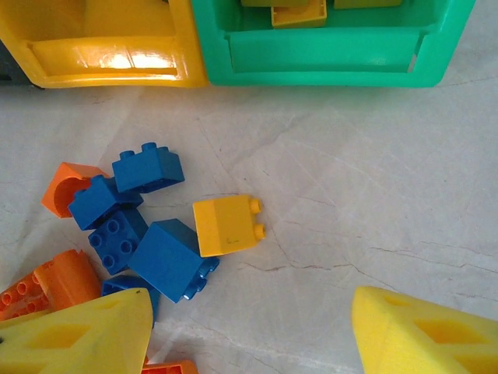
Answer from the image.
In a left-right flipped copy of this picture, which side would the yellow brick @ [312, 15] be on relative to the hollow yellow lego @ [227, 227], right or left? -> left
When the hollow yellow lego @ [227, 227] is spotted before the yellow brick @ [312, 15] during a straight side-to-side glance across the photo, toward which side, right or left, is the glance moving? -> right
